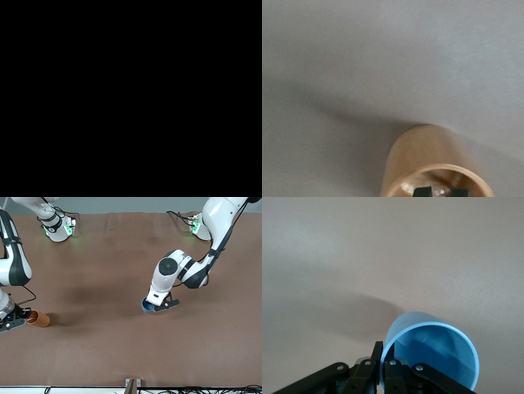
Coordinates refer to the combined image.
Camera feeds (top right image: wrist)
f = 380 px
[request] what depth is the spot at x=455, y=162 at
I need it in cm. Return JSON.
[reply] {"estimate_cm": 26}
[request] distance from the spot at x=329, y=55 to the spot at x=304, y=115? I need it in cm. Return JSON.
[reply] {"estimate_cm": 6}
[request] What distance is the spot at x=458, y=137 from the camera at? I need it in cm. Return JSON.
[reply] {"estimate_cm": 37}
